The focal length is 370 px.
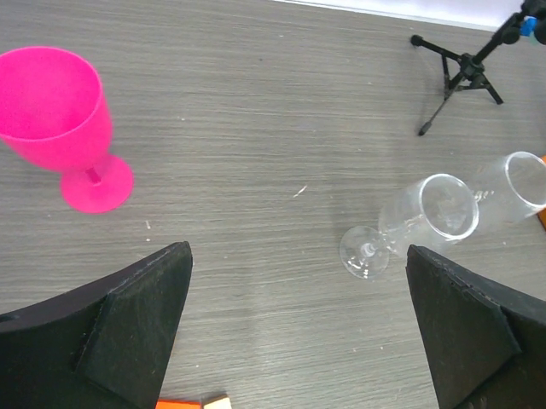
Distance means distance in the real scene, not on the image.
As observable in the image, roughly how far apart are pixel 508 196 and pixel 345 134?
246 mm

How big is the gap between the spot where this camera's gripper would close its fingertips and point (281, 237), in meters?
0.30

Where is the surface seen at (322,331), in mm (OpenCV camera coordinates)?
(58, 146, 420)

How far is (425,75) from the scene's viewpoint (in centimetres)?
59.1

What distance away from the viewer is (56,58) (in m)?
0.30

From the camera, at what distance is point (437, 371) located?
111 mm

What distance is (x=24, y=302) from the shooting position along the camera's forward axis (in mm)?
381

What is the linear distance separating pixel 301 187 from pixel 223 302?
17.2 centimetres

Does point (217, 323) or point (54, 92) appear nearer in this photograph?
point (54, 92)

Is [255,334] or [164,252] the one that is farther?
[255,334]

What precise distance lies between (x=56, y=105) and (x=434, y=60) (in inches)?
22.06

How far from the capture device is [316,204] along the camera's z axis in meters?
0.47

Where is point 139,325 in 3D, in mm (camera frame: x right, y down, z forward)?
(-37, 34, 106)

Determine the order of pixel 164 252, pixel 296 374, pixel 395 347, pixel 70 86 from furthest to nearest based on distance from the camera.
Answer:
pixel 395 347 > pixel 296 374 > pixel 70 86 > pixel 164 252

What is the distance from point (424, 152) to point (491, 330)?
1.646 feet

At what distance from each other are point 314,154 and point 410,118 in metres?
0.18

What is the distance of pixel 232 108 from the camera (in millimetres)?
501

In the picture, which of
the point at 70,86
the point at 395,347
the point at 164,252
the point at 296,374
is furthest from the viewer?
the point at 395,347

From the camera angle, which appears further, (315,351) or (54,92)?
(315,351)

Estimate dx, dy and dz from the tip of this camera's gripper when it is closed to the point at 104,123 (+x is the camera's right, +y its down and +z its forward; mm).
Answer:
(-146, -85, 161)

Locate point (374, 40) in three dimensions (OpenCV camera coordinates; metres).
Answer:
(0.168, -0.272, 0.596)

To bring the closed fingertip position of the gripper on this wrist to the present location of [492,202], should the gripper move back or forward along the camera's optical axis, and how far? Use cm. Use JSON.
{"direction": "forward", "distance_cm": 19.1}

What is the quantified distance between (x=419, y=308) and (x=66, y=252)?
38.5cm

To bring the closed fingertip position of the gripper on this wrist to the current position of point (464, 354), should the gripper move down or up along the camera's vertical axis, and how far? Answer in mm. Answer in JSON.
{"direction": "down", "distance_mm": 21}

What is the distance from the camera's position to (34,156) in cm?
29.1

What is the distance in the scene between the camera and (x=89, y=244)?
1.346ft

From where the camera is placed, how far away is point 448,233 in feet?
0.99
